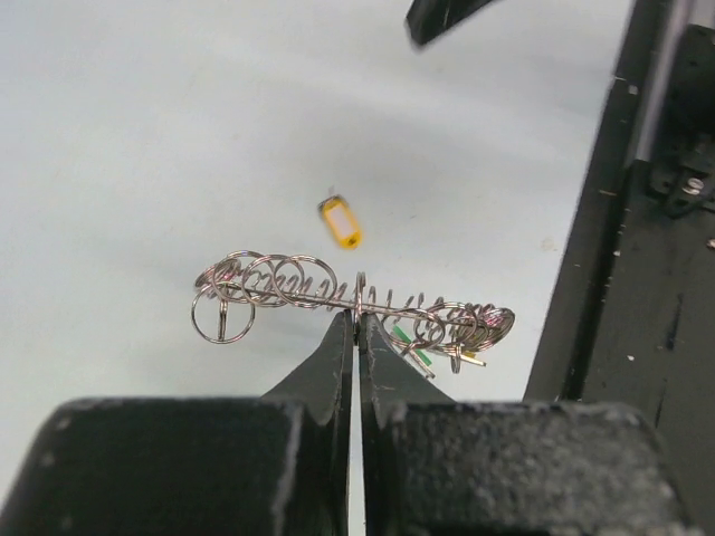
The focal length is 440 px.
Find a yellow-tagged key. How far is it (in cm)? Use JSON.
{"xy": [336, 212], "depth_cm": 39.5}
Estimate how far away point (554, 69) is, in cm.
44.0
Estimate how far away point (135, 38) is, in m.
0.455
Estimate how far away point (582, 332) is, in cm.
37.1
